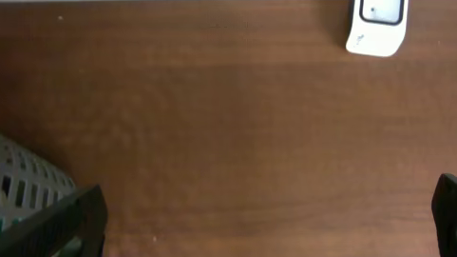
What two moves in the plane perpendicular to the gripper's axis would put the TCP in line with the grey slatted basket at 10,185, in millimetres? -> 234 mm left; 132 mm down
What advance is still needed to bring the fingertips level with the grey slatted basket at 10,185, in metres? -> 0.146 m
